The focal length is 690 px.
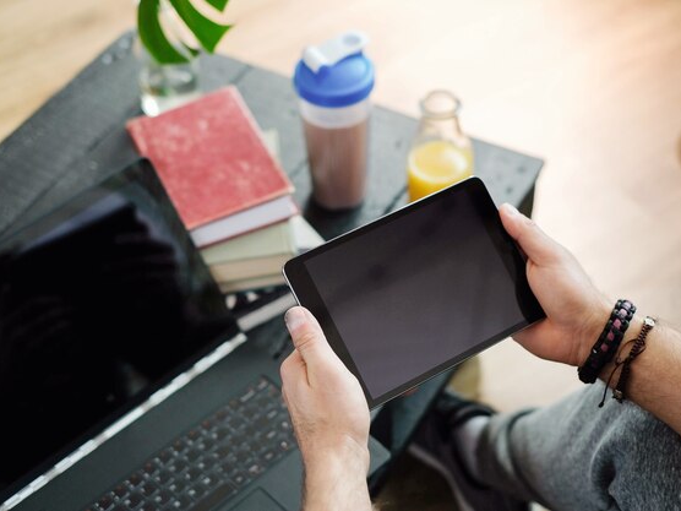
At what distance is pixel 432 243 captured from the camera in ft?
2.64

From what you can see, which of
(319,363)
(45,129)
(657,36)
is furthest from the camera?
(657,36)

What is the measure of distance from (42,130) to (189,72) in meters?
0.26

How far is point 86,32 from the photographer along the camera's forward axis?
1.64m

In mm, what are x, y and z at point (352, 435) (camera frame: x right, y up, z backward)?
(12, -185, -712)

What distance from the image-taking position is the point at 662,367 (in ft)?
2.57

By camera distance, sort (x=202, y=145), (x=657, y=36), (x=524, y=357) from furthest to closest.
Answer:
(x=657, y=36), (x=524, y=357), (x=202, y=145)

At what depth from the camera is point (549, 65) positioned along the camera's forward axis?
6.00 feet

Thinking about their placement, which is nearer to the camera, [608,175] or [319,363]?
[319,363]

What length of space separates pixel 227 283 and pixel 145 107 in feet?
1.32

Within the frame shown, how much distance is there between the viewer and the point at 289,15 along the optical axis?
1.83 metres

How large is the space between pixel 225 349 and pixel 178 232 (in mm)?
170

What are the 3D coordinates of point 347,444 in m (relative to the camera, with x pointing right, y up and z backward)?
(0.01, -0.19, -0.71)

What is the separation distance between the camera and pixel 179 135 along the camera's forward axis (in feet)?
3.23

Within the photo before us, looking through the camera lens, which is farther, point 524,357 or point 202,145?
point 524,357

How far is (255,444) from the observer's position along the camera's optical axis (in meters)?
0.83

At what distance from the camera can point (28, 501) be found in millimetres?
794

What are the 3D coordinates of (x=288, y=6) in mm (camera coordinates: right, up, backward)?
(-138, 658, -1841)

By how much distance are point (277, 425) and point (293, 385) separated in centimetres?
14

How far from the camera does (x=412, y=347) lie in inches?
31.0

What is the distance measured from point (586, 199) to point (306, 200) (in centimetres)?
84

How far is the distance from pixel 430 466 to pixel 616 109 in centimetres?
105

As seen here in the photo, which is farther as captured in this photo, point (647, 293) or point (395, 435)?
point (647, 293)
